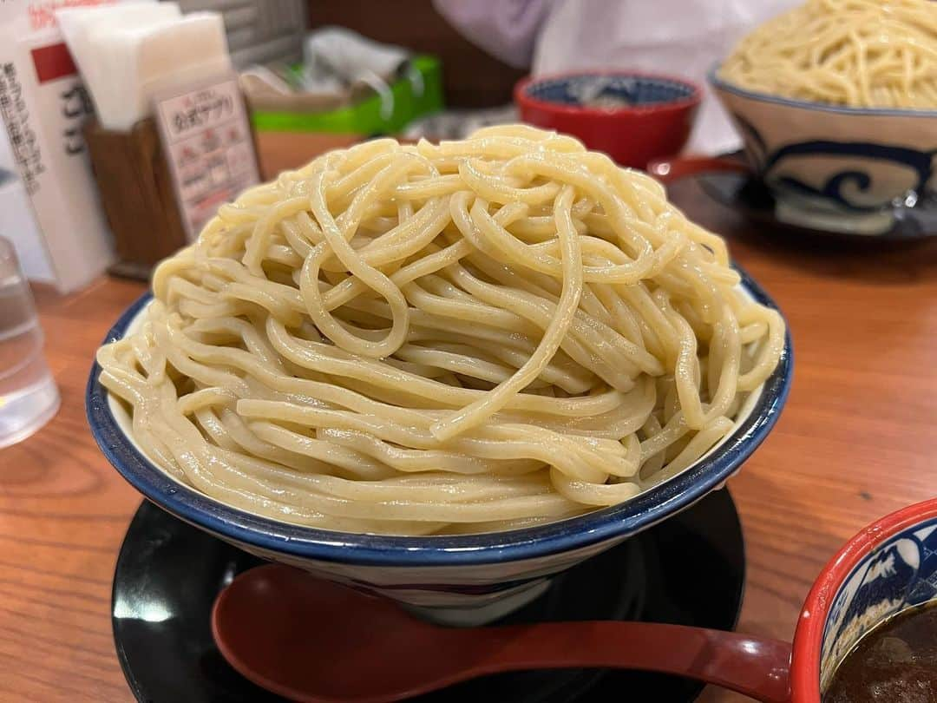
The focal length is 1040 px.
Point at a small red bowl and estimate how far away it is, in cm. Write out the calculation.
Position in the image: (613, 110)
Endpoints: (514, 97), (692, 121)
Size in the image = √((692 - 514)² + (121 - 97)²) = 180 px
Physical size ≈ 11.6 cm
Distance = focal length × physical size / size in the image = 1040 × 11.6 / 180 = 67.0 cm
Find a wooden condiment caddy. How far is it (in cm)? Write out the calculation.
Position in the image: (135, 196)
Endpoints: (120, 132), (148, 279)
Size in the image = √((148 - 120)² + (279 - 132)²) = 150 px
Physical size ≈ 8.5 cm
Distance = focal length × physical size / size in the image = 1040 × 8.5 / 150 = 58.9 cm
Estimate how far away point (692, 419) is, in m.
0.364
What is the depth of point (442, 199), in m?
0.384
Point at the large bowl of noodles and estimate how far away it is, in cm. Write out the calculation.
Position in the image: (458, 379)
Endpoints: (87, 397), (789, 346)
Size in the image = √((789 - 87)² + (397 - 346)²) = 704 px
Physical size ≈ 25.3 cm
Distance = focal length × physical size / size in the image = 1040 × 25.3 / 704 = 37.4 cm
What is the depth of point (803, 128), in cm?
56.2
